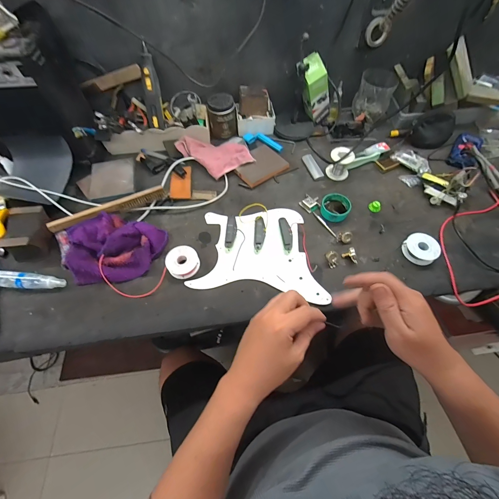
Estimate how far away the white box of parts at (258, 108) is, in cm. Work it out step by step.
Edges: (254, 86), (254, 134)
Physical size: about 13.0 cm
Size in pixels = 134 - 86 = 48 px
Focal length: about 260 px
Depth = focal length * physical size / size in pixels = 260 * 13.0 / 48 = 70.4 cm
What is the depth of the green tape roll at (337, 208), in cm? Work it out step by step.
Edges: (320, 207), (351, 207)
Physical size: about 7.0 cm
Size in pixels = 351 - 320 = 31 px
Depth = focal length * physical size / size in pixels = 260 * 7.0 / 31 = 58.7 cm
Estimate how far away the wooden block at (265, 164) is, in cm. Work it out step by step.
Edges: (245, 183), (277, 153)
Physical size: about 11.1 cm
Size in pixels = sqrt((277 - 245)^2 + (183 - 153)^2) = 44 px
Depth = focal length * physical size / size in pixels = 260 * 11.1 / 44 = 65.6 cm
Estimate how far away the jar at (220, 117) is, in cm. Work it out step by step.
Edges: (219, 92), (225, 140)
Physical size: about 12.9 cm
Size in pixels = sqrt((225 - 219)^2 + (140 - 92)^2) = 48 px
Depth = focal length * physical size / size in pixels = 260 * 12.9 / 48 = 69.9 cm
